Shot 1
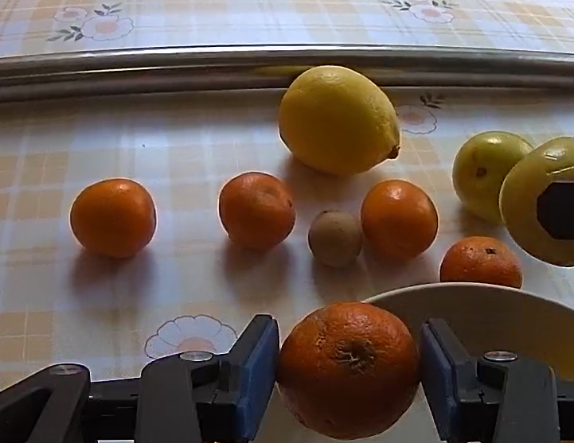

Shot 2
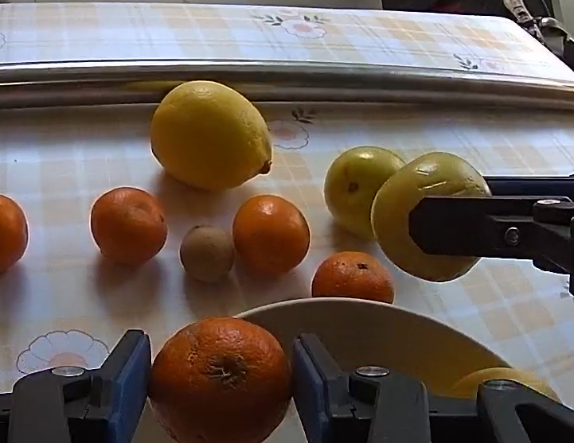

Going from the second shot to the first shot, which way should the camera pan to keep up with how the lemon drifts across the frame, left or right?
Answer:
Right.
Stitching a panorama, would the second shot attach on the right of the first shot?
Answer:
Yes.
